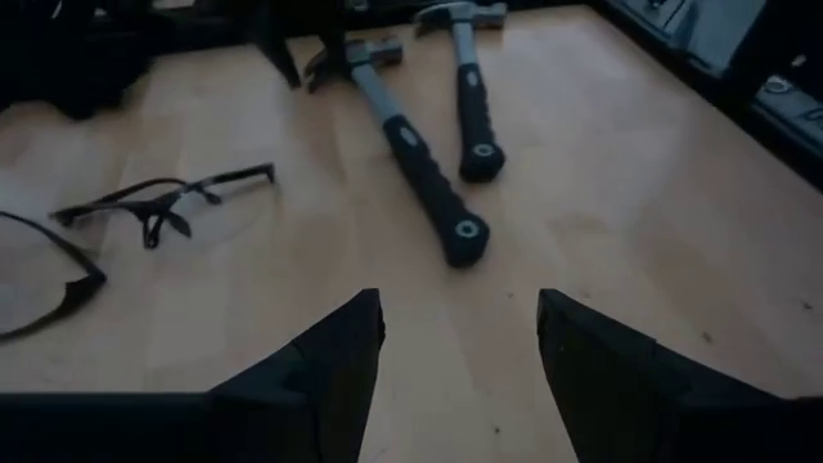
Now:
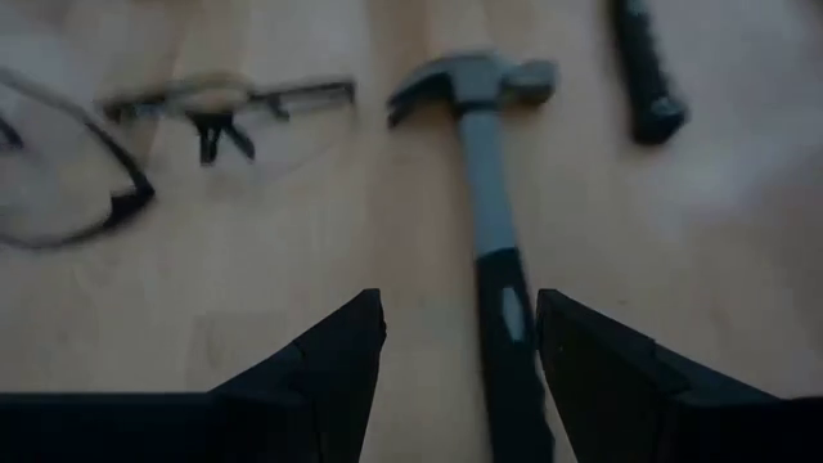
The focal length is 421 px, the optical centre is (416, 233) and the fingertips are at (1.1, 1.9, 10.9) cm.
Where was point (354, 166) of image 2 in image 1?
[277, 229]
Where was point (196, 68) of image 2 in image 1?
[139, 177]
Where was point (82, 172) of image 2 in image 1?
[40, 272]
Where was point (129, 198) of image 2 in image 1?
[83, 285]
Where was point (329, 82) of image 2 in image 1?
[251, 168]
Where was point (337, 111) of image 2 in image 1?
[261, 190]
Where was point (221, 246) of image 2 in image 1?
[166, 309]
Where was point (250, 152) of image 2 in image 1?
[187, 232]
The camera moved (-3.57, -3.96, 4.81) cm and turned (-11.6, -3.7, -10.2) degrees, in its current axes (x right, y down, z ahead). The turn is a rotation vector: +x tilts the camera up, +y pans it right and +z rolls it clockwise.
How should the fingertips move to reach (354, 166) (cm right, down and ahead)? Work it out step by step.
Same point in image 1: (277, 229)
Lens distortion: small
With the camera's turn undone = (277, 229) rotated by (11.6, 3.7, 10.2) degrees = (314, 121)
Disparity in y = 121 - 166 = -45 px
Pixels from centre = 121 - 233 = -112 px
Depth = (focal length * move down - pixels from centre * move ahead) / disparity = (421 * (-3.96) - (-112) * 4.81) / (-45) = (-1667.16 - (-538.72)) / (-45) = -1128.44 / (-45) = 25.1 cm
Right of the camera = (x - centre x) * depth / focal length = (354 - 416) * 25.1 / 421 = -3.7 cm
Down from the camera = (y - centre y) * depth / focal length = (166 - 233) * 25.1 / 421 = -4.0 cm
From the fingertips = (right, down, depth) - fingertips = (-3.7, -4.0, 25.1) - (1.1, 1.9, 10.9) = (-4.8, -5.9, 14.2) cm
Between the fingers? no
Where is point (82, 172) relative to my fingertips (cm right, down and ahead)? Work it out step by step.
Same point in image 1: (40, 272)
Lens distortion: small
With the camera's turn undone = (40, 272) rotated by (11.6, 3.7, 10.2) degrees = (87, 124)
Disparity in y = 124 - 172 = -48 px
Pixels from centre = 124 - 233 = -109 px
Depth = (focal length * move down - pixels from centre * move ahead) / disparity = (421 * (-3.96) - (-109) * 4.81) / (-48) = (-1667.16 - (-524.29)) / (-48) = -1142.87 / (-48) = 23.8 cm
Right of the camera ≈ -19.1 cm
Down from the camera ≈ -3.5 cm
From the fingertips = (right, down, depth) - fingertips = (-19.1, -3.5, 23.8) - (1.1, 1.9, 10.9) = (-20.2, -5.4, 12.9) cm
Between the fingers? no
